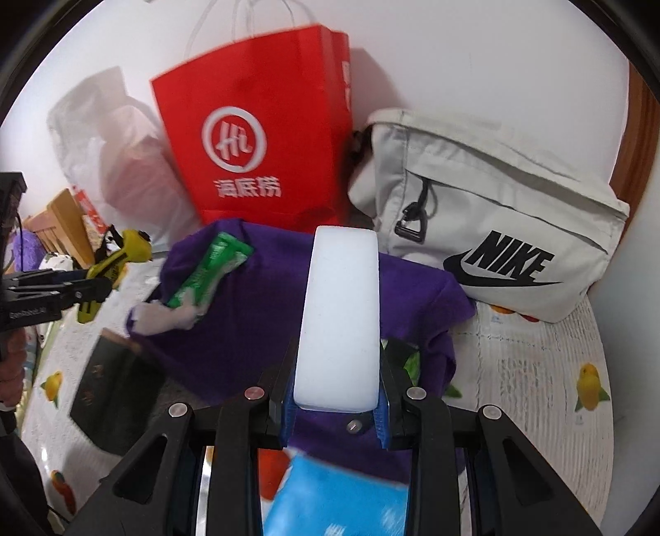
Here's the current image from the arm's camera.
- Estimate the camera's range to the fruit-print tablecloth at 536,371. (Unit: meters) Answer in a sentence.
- The camera sees the fruit-print tablecloth at 536,371 at a depth of 0.198 meters.
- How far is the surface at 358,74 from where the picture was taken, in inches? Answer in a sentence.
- The distance from the camera to the surface at 358,74 is 10.0 inches.
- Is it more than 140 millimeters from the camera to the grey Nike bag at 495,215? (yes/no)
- yes
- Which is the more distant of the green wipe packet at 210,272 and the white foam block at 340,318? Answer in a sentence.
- In terms of distance to the camera, between the green wipe packet at 210,272 and the white foam block at 340,318 the larger belongs to the green wipe packet.
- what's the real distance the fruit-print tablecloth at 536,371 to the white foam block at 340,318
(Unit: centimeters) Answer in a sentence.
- The distance separating the fruit-print tablecloth at 536,371 and the white foam block at 340,318 is roughly 25.5 centimeters.
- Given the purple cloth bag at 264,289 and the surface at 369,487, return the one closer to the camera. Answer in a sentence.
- Comparing the purple cloth bag at 264,289 with the surface at 369,487, the nearer to the camera is the surface at 369,487.
